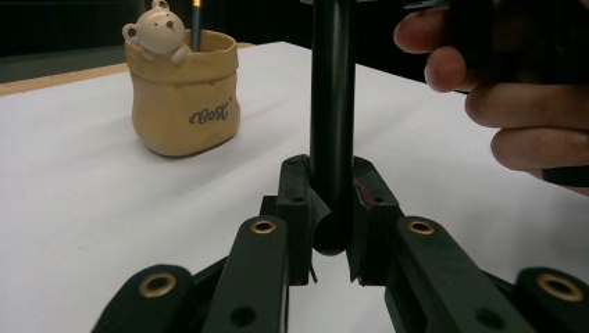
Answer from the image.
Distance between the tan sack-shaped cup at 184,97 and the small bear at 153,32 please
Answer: 0.045 metres
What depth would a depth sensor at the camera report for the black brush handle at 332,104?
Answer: 0.073 metres
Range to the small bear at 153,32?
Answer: 0.173 metres
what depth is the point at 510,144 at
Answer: 0.135 metres
